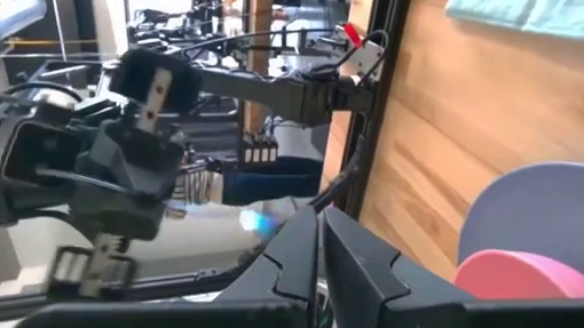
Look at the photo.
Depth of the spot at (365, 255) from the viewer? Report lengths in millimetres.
74 millimetres
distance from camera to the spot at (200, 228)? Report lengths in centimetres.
472.1 centimetres
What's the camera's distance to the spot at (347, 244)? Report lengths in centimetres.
8.1 centimetres
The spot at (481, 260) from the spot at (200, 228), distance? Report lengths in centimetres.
465.4 centimetres
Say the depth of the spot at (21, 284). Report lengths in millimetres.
4246 millimetres
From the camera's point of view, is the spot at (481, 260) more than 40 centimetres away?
No
